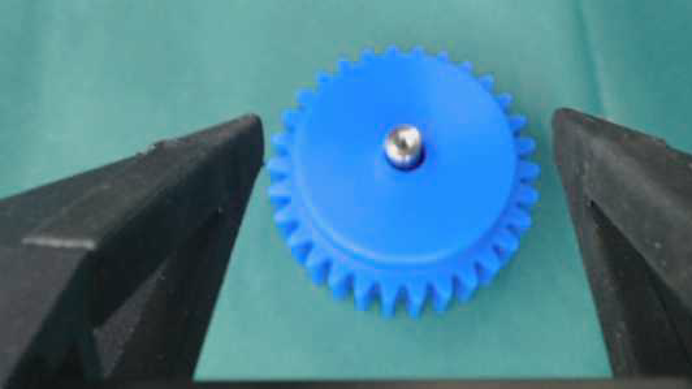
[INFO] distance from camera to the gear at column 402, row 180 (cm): 27.0
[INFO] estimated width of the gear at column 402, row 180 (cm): 9.1
